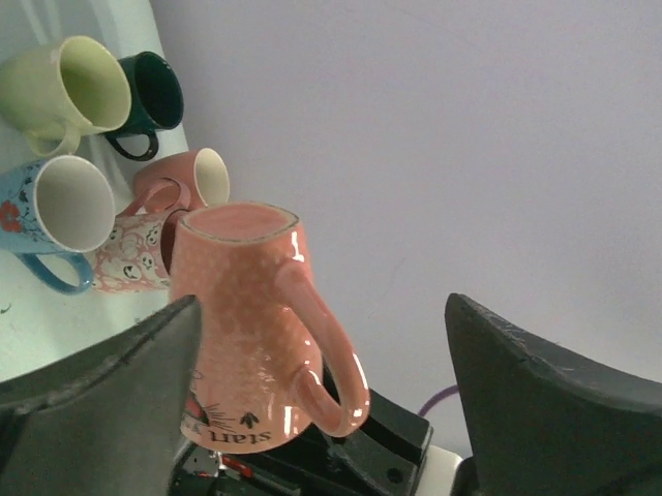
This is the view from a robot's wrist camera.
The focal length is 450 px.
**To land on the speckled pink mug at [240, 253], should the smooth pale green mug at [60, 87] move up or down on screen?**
down

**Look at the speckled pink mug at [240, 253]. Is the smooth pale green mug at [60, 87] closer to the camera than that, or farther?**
farther

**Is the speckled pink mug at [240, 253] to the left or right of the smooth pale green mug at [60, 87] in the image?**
right

